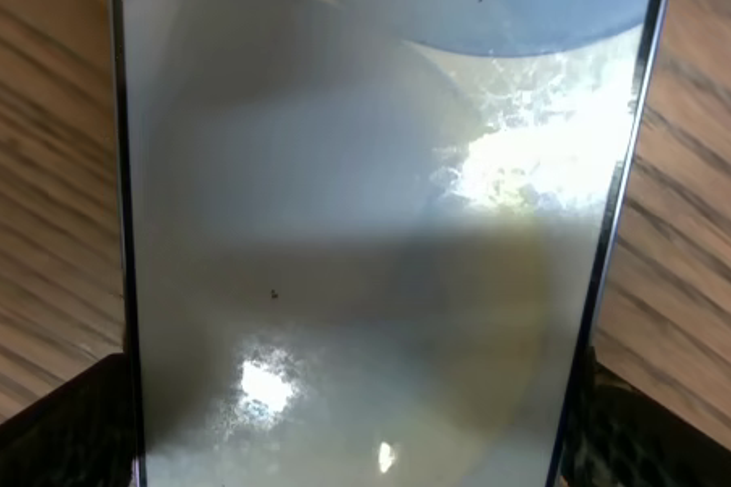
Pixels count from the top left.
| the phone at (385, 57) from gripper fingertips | 6cm. |
